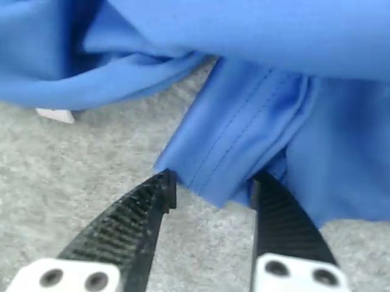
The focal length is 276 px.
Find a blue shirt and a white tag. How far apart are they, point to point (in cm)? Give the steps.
Blue shirt: pixel (243, 152), depth ≈ 11.4 cm
White tag: pixel (55, 114), depth ≈ 11.8 cm
Offset in the image plane ≈ 8.1 cm
Depth offset = 11.8 − 11.4 = 0.4 cm
Straight-line distance = √(offset in the image plane² + depth offset²) = √(8.1² + 0.4²) = 8.1 cm
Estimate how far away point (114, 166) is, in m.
0.127
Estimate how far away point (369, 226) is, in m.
0.129
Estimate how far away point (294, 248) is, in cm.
8.3
